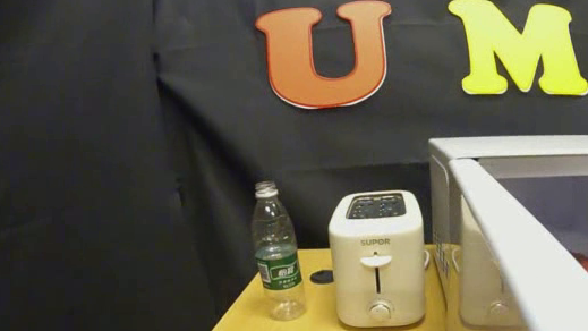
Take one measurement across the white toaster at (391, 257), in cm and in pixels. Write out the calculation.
Actual span ≈ 12.4 cm
Edges: (332, 262), (425, 255)
Span in pixels = sqrt((425 - 332)^2 + (262 - 255)^2) = 93 px
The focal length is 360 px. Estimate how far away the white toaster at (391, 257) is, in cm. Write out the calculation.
Depth = focal length * actual span / span in pixels = 360 * 12.4 / 93 = 48.0 cm
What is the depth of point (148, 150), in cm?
72.7
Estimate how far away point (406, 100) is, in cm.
82.4
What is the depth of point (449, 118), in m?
0.834
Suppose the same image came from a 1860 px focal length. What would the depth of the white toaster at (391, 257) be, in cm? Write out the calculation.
Depth = focal length * actual span / span in pixels = 1860 * 12.4 / 93 = 248.0 cm
